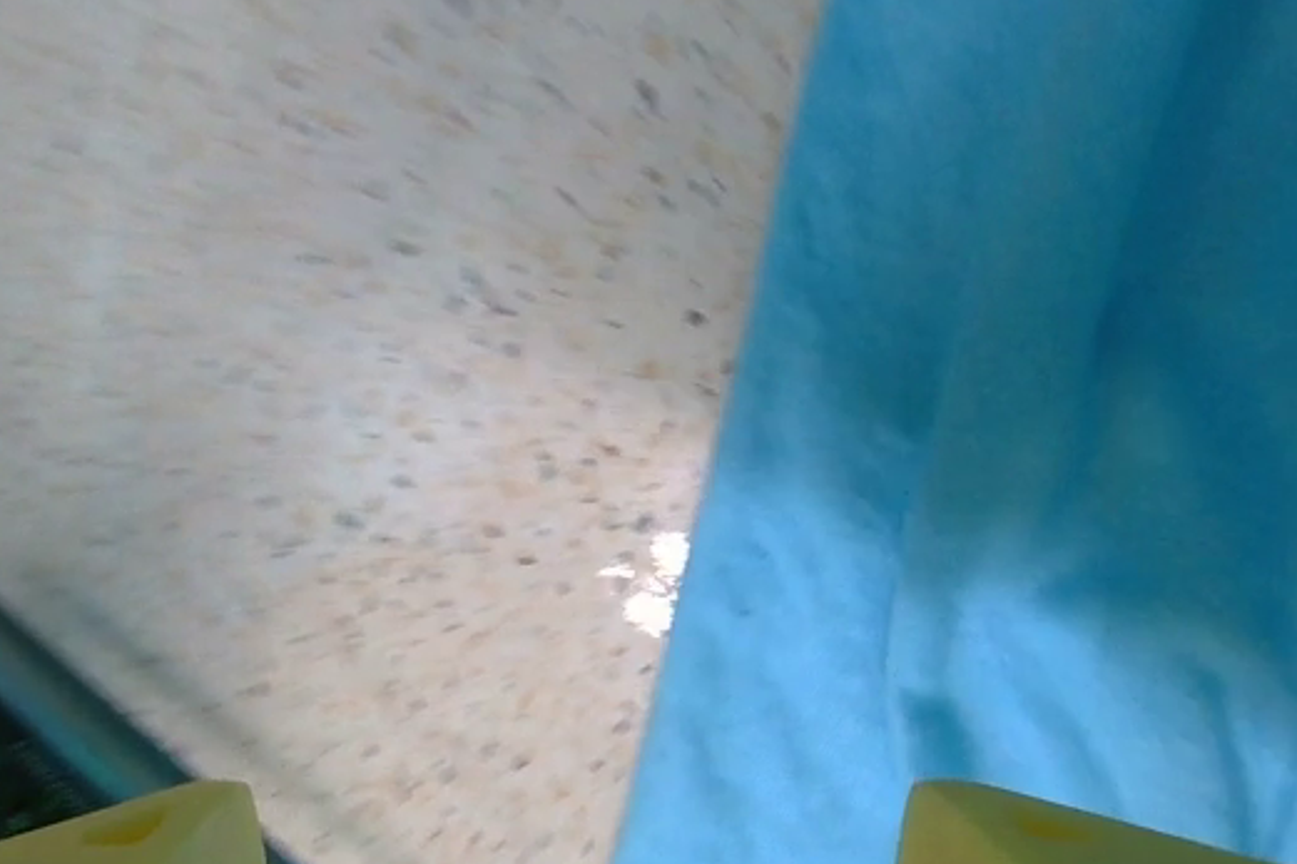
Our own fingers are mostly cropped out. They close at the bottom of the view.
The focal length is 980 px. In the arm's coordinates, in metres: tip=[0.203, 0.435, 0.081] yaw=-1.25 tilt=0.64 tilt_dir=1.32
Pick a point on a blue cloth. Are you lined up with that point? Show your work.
Blue cloth: at (1026, 531)
Where the gripper would land if lowered straight down: (809, 644)
Offset right in the picture ~ 0.030 m
Offset up in the picture ~ 0.021 m
Picture right, in the arm's axes = (cos(yaw), sin(yaw)) = (cos(-1.25), sin(-1.25)) = (0.315, -0.949)
Picture up, in the arm's axes = (-sin(yaw), cos(yaw)) = (0.949, 0.315)
Move = offset right * picture right + offset up * picture up = 0.030 * (0.315, -0.949) + 0.021 * (0.949, 0.315) = (0.029, -0.022) m
Goal = tip + move = (0.203, 0.435) + (0.029, -0.022) = (0.232, 0.413) m
Length of the move = sqrt(0.029**2 + (-0.022)**2) = 0.036 m
Lined up (within 0.02 m)? 0.036 >= 0.02, so no
